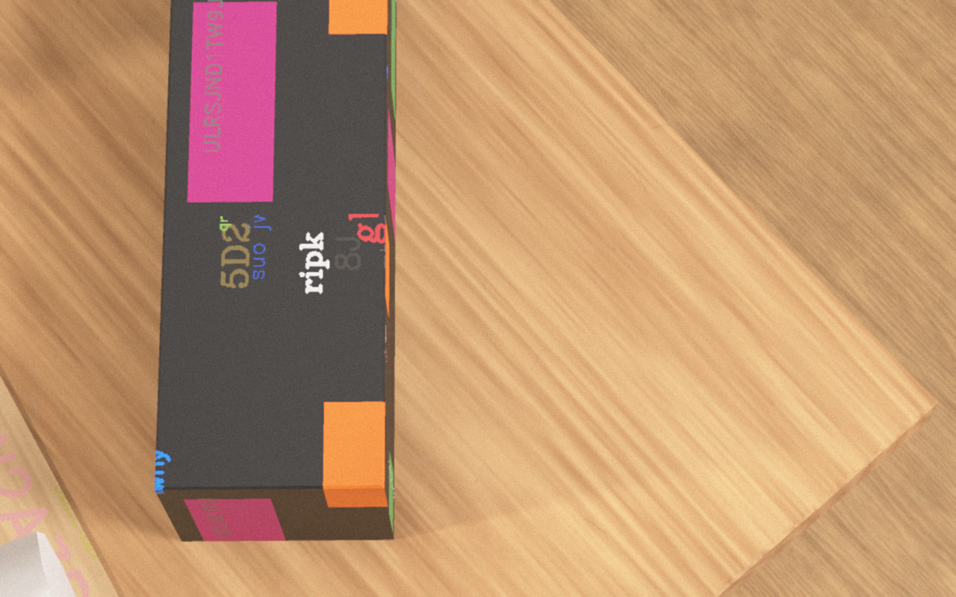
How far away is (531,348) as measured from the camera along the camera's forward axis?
0.895 metres

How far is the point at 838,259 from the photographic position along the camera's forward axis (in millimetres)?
1846

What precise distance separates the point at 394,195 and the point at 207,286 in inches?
3.92

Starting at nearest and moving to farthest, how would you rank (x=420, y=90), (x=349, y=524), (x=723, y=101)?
(x=349, y=524) < (x=420, y=90) < (x=723, y=101)

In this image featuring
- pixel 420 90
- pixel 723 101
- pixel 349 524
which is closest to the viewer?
pixel 349 524

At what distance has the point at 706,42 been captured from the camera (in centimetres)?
189.8

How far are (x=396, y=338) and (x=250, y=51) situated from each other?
0.368 feet

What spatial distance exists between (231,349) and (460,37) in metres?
0.168

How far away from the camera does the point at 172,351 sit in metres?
0.822

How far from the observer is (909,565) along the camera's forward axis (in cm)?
177.9

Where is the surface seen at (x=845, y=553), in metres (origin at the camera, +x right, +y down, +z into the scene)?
(0.245, 0.170, 1.782)

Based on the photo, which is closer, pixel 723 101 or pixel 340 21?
pixel 340 21

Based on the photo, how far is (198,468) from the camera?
0.810 metres

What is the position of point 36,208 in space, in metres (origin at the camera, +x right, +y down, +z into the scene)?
(-0.151, -0.031, 0.913)

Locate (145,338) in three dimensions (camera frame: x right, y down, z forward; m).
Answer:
(-0.112, 0.013, 0.898)

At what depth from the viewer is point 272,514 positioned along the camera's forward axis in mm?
840

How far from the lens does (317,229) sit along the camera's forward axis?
0.833 m

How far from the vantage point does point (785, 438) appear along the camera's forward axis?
885 millimetres

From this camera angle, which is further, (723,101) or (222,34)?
(723,101)

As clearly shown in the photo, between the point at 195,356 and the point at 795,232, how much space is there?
1078mm

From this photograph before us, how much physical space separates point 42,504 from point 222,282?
11.0cm

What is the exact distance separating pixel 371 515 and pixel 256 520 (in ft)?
0.122
